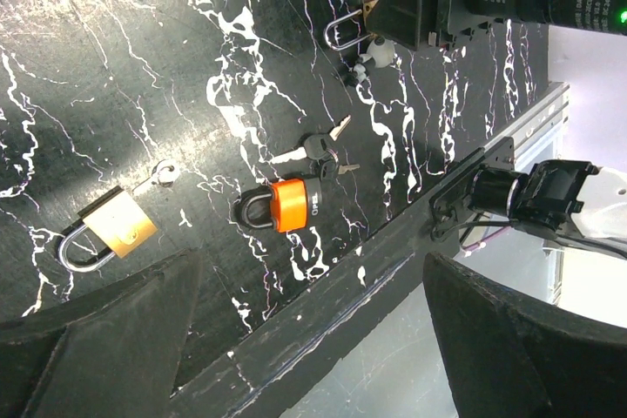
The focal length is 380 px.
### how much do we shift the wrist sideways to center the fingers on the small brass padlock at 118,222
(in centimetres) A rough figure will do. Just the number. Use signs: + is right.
-13

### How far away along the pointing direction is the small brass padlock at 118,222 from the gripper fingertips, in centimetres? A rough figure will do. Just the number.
7

